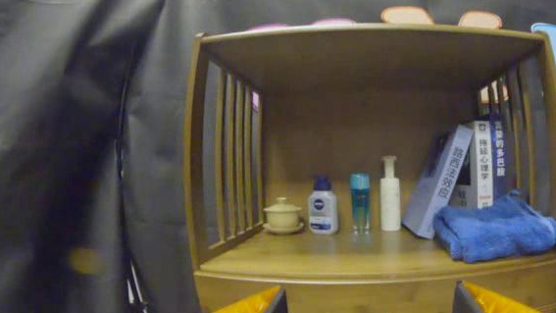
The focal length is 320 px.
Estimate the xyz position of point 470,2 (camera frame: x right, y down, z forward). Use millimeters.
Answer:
(513, -532, 708)

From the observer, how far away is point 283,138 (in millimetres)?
793

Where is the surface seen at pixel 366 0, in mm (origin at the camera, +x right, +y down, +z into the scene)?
(212, -501, 773)

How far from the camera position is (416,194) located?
0.66 metres

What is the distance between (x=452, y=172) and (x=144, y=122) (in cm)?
77.2

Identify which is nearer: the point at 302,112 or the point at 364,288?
the point at 364,288

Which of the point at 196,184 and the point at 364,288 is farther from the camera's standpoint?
the point at 196,184

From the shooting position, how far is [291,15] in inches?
32.34

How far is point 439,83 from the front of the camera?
642mm

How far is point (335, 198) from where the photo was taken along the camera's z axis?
67.8cm

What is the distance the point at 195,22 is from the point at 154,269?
0.81m

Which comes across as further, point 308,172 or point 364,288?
point 308,172

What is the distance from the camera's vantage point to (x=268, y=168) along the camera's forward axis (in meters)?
0.80

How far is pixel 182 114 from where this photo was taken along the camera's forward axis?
852 millimetres

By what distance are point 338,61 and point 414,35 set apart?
0.16 meters

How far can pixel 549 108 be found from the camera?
0.36 m

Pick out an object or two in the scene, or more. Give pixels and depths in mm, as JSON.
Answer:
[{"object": "small lidded cup", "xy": [283, 215], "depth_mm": 682}, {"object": "countertop", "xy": [335, 254], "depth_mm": 510}, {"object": "wooden cabinet", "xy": [227, 134], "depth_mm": 613}, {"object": "folded blue towel", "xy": [498, 231], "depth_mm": 360}]

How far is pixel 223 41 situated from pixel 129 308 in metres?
0.87
